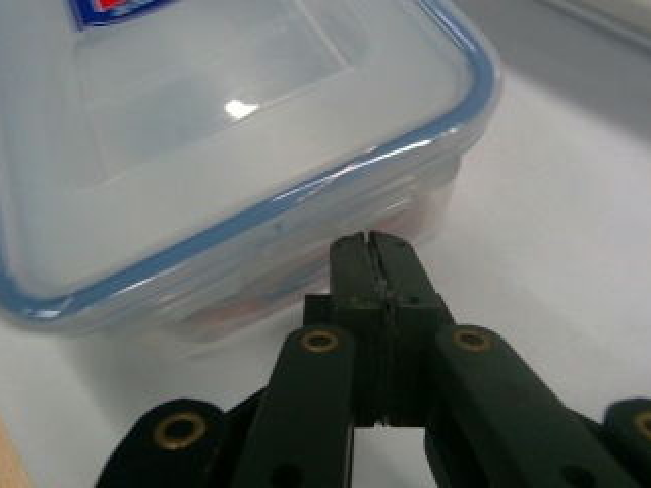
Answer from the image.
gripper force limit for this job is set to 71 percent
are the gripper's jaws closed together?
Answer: yes, the two jaws are pressed together.
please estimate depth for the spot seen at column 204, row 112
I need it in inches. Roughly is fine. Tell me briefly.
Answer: Estimated at 8 inches.
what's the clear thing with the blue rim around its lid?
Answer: a plastic food container
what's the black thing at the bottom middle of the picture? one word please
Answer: gripper
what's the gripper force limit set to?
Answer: 71 percent
